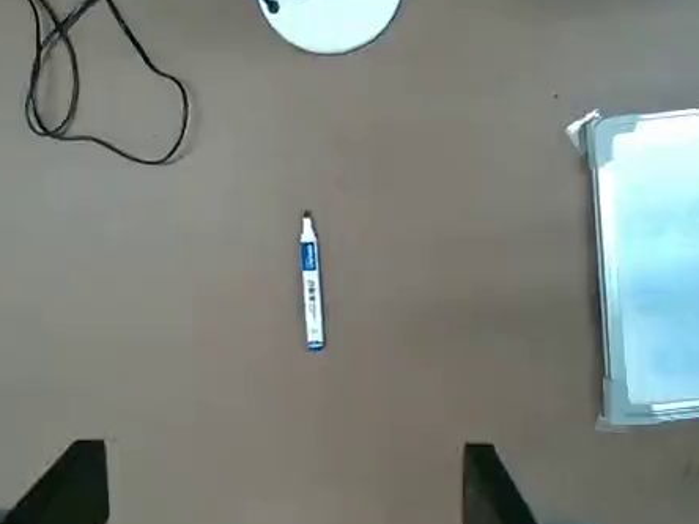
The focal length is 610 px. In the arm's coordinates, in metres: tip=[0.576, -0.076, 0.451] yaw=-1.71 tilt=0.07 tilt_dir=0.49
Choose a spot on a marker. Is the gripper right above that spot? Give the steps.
Marker: pixel (312, 280)
Spot straight below the gripper: (338, 272)
Gap right in the image ≈ -0.025 m
Gap up in the image ≈ -0.008 m
Image right, in the arm's axes = (cos(yaw), sin(yaw)) = (cos(-1.71), sin(-1.71)) = (-0.139, -0.990)
Image up, in the arm's axes = (-sin(yaw), cos(yaw)) = (0.990, -0.139)
Move = gap right * image right + gap up * image up = -0.025 * (-0.139, -0.990) + (-0.008) * (0.990, -0.139) = (-0.004, 0.026) m
Goal = tip + move = (0.576, -0.076) + (-0.004, 0.026) = (0.572, -0.050) m
Length of the move = sqrt((-0.004)^2 + 0.026^2) = 0.026 m
Lined up (within 0.02 m)? 0.026 >= 0.02, so no
